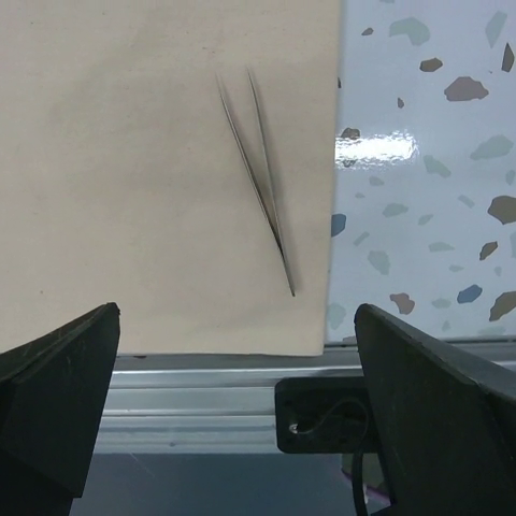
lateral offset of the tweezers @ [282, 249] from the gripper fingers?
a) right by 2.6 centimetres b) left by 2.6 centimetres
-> a
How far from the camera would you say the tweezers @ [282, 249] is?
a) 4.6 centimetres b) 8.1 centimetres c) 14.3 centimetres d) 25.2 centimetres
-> d
